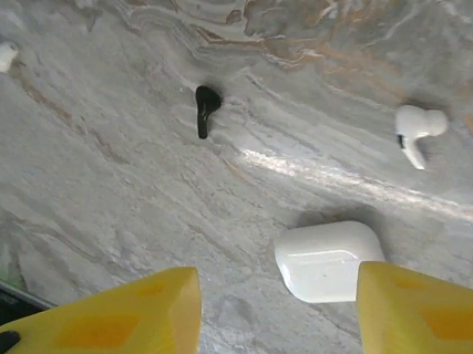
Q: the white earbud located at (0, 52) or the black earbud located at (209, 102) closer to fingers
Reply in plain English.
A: The closer one is the black earbud.
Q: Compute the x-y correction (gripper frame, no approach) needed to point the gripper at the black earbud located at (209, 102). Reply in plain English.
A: Go 3.8 cm to the left and 2.4 cm down.
